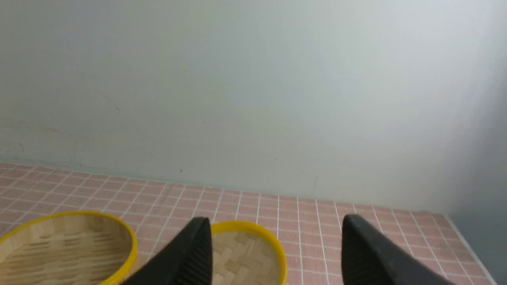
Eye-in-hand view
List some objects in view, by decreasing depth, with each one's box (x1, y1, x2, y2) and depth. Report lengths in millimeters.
1. yellow rimmed woven basket: [0, 211, 139, 285], 645 mm
2. yellow rimmed woven basket: [211, 221, 287, 285], 640 mm

